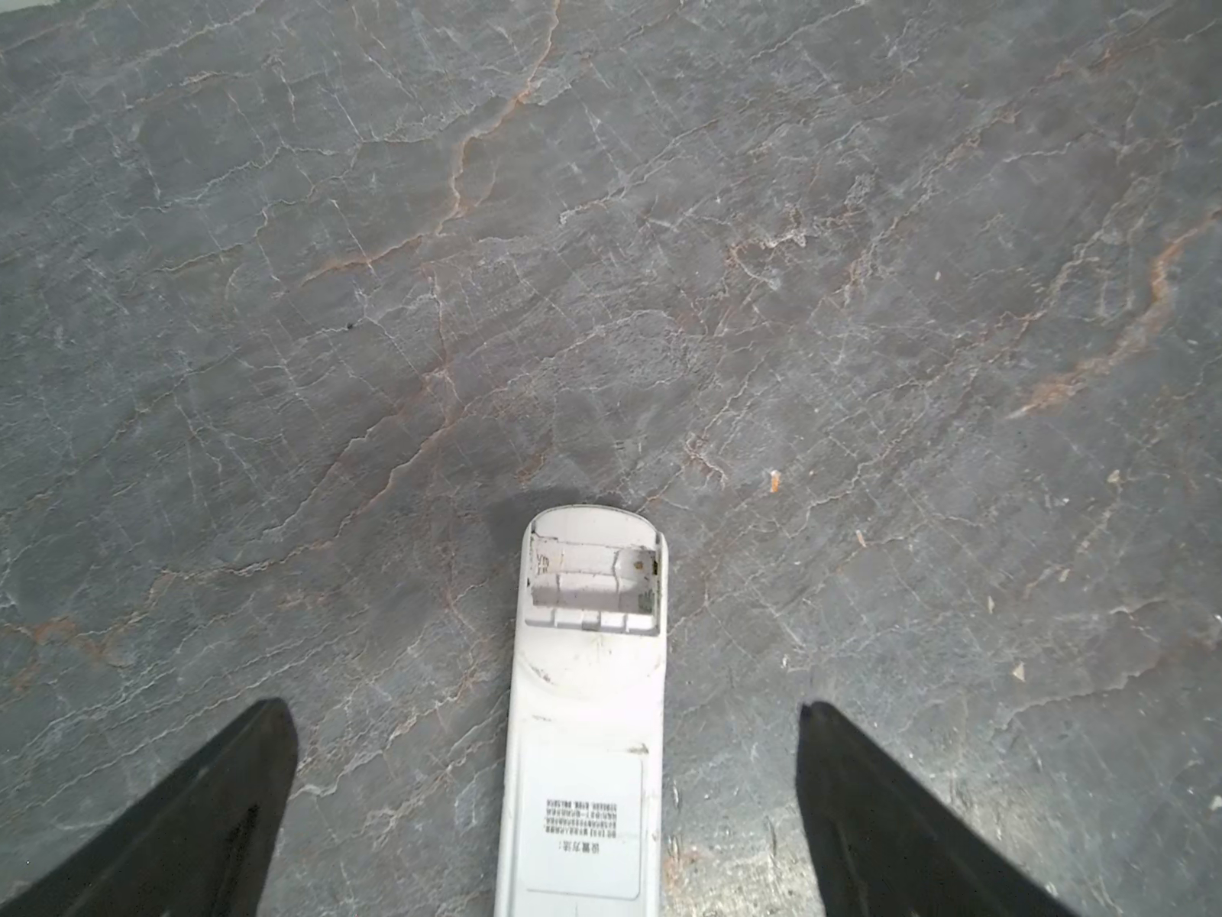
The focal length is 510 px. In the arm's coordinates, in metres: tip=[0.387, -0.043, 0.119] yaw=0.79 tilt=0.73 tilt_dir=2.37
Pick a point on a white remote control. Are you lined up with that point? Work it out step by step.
White remote control: pixel (581, 715)
Going straight down, the gripper lands at: (535, 667)
Offset right in the image ~ 0.017 m
Offset up in the image ~ -0.016 m
Image right, in the arm's axes = (cos(yaw), sin(yaw)) = (cos(0.79), sin(0.79)) = (0.704, 0.710)
Image up, in the arm's axes = (-sin(yaw), cos(yaw)) = (-0.710, 0.704)
Move = offset right * image right + offset up * image up = 0.017 * (0.704, 0.710) + (-0.016) * (-0.710, 0.704) = (0.023, 0.001) m
New position = tip + move = (0.387, -0.043) + (0.023, 0.001) = (0.410, -0.042) m
Length of the move = sqrt(0.023**2 + 0.001**2) = 0.023 m
Lined up (within 0.02 m)? 0.023 >= 0.02, so no
